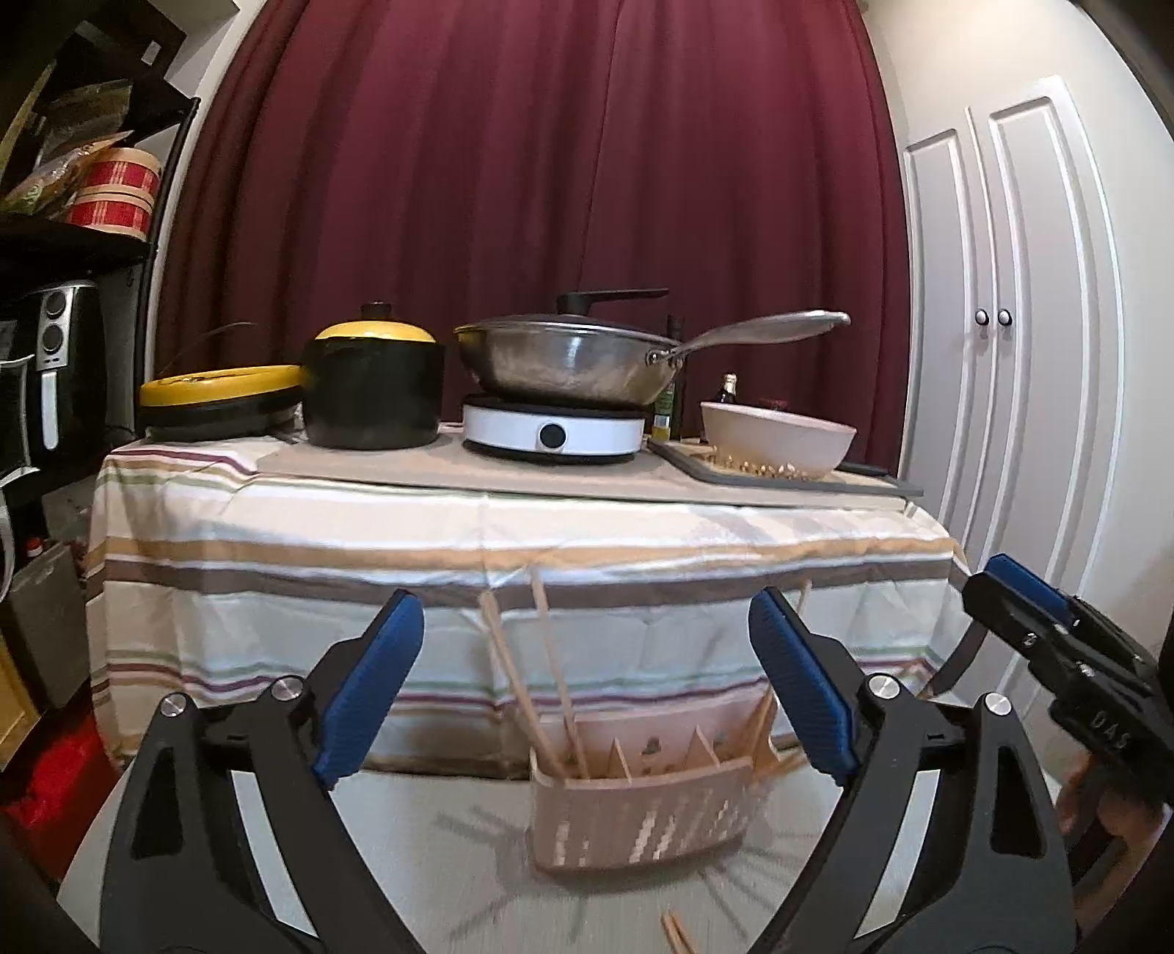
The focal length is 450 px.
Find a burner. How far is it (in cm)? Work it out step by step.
Position in the image: (499, 428)
Edge pixels: (463, 424), (641, 442)
Span in pixels = √((641 − 463)² + (442 − 424)²) = 179 px
True span ≈ 23.0 cm
Depth = focal length × true span ÷ span in pixels = 450 × 23.0 ÷ 179 = 57.8 cm
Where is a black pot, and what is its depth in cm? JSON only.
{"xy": [373, 389], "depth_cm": 52.0}
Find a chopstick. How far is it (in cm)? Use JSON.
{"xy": [548, 627], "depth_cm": 42.2}
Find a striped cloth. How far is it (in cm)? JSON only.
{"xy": [226, 574], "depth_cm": 36.6}
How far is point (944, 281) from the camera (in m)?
0.769
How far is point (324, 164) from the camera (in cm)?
67.8
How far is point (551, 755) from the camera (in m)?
0.246
